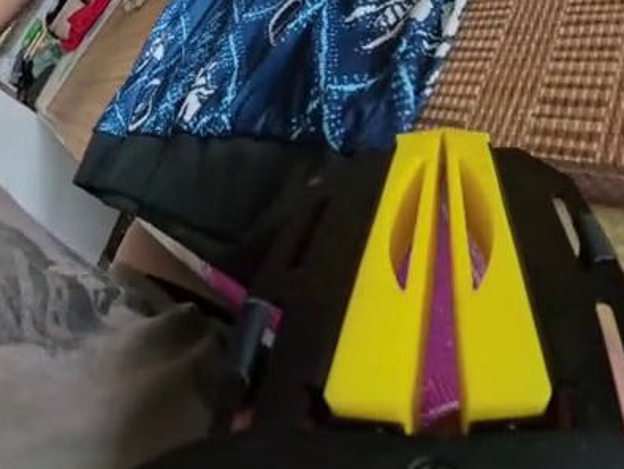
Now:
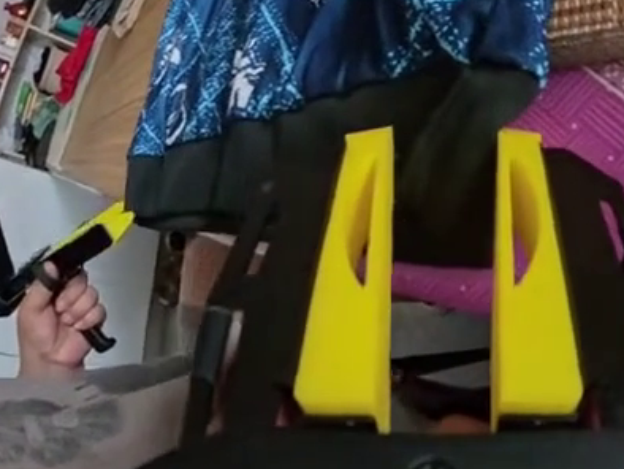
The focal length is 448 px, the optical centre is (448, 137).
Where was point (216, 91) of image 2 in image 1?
[177, 96]
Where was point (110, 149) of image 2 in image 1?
[87, 114]
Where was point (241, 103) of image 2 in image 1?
[186, 117]
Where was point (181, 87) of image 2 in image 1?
[155, 82]
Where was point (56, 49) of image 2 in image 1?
out of view
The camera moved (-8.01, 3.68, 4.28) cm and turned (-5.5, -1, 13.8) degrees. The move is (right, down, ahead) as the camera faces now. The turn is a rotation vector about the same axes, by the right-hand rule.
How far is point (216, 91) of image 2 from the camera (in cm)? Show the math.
Match in image 1: (177, 96)
Lens distortion: too large to triangulate
Depth ≈ 49.2 cm
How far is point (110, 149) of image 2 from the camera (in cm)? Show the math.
Match in image 1: (87, 114)
Lens distortion: too large to triangulate
Depth ≈ 78.3 cm
